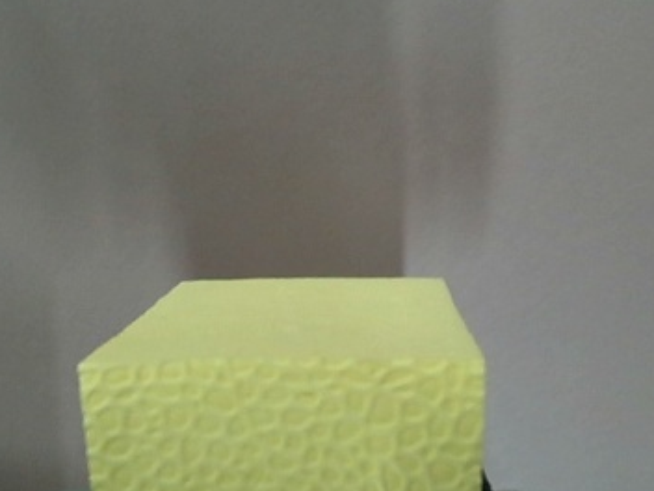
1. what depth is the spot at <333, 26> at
about 19.7 centimeters
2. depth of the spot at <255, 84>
about 20.1 centimeters
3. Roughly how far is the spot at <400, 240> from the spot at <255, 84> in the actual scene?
about 6.1 centimeters
